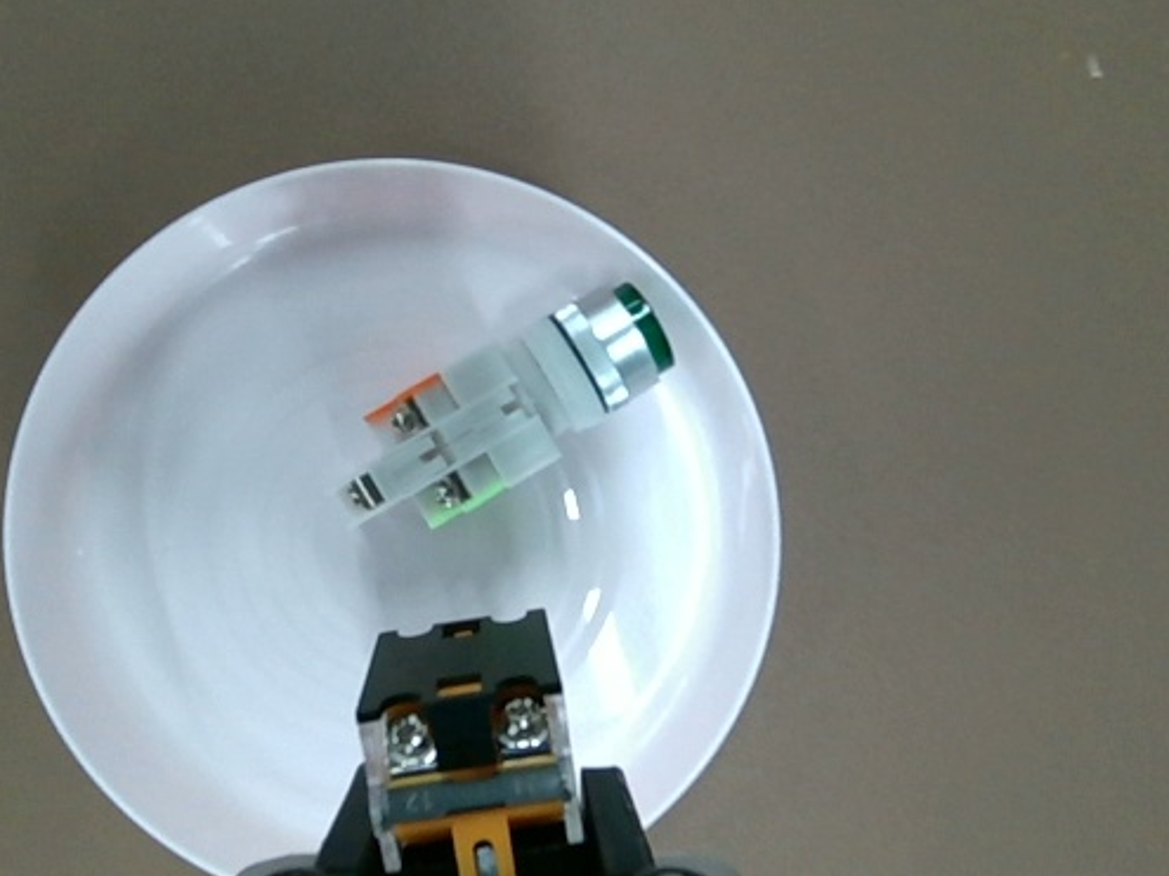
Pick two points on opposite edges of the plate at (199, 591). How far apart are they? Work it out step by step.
Physical size ≈ 18.3 cm
Edge pixels: (6, 555), (769, 457)
Apparent size = √((769 − 6)² + (555 − 457)²) = 769 px
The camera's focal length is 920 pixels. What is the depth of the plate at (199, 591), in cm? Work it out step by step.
Distance from the camera = focal length × physical size ÷ apparent size = 920 × 18.3 ÷ 769 = 21.9 cm
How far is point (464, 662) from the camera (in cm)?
13.8
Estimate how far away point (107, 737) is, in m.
0.225
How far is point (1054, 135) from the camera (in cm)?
23.6
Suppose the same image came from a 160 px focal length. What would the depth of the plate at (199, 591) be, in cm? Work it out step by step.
Distance from the camera = focal length × physical size ÷ apparent size = 160 × 18.3 ÷ 769 = 3.8 cm
